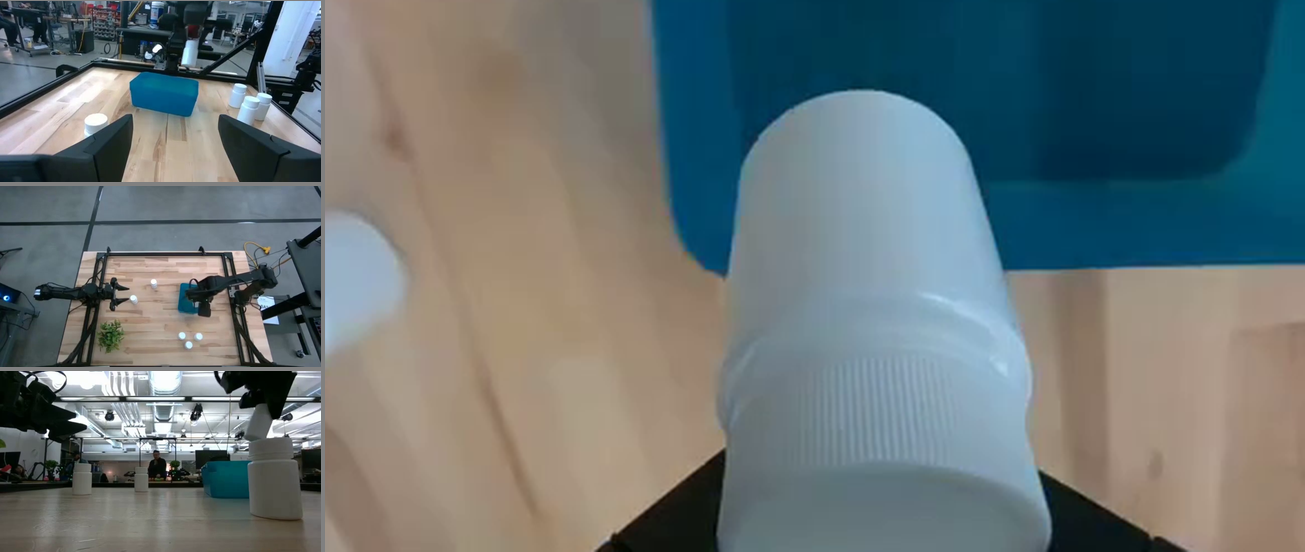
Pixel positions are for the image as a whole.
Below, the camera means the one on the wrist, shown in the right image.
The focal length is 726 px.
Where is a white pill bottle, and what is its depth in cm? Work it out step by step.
Pixel: (865, 300)
Endpoints: (726, 360), (1027, 360)
Size in the image = 1027 - 726 = 301 px
Real size ≈ 3.7 cm
Depth = focal length × real size / size in the image = 726 × 3.7 / 301 = 8.9 cm
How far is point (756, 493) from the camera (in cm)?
7.3
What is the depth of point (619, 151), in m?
0.233
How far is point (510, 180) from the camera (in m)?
0.236
